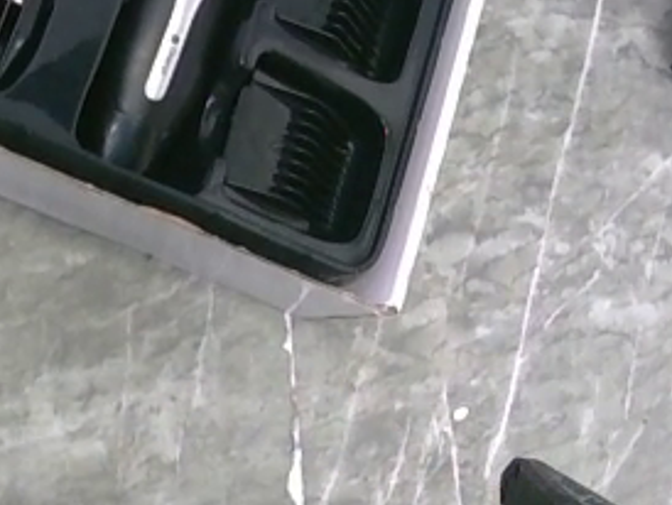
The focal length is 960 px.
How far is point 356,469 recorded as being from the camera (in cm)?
39.3

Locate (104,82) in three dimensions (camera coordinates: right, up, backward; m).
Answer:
(-0.072, 0.052, -0.301)

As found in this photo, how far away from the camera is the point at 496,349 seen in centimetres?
43.9

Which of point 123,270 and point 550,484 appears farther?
point 123,270

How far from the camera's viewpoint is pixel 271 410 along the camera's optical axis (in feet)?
1.226

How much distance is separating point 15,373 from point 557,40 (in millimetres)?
300

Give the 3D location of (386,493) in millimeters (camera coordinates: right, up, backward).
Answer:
(21, -102, -400)

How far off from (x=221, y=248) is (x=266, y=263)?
16mm

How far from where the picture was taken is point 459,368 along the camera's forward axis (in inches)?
16.80

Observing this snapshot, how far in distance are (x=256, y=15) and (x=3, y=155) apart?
99mm

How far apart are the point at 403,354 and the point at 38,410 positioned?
0.159m

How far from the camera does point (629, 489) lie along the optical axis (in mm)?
479

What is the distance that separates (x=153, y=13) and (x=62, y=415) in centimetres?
13.9

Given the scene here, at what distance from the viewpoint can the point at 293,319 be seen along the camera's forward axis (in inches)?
15.07

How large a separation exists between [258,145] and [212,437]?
11.2 centimetres

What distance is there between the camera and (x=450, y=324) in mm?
426

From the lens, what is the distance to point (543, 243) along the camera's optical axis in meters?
0.461

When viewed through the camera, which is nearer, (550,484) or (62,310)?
(550,484)

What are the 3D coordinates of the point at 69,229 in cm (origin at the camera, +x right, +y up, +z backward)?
(-9.4, 0.8, -33.7)

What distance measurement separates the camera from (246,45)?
1.067 feet
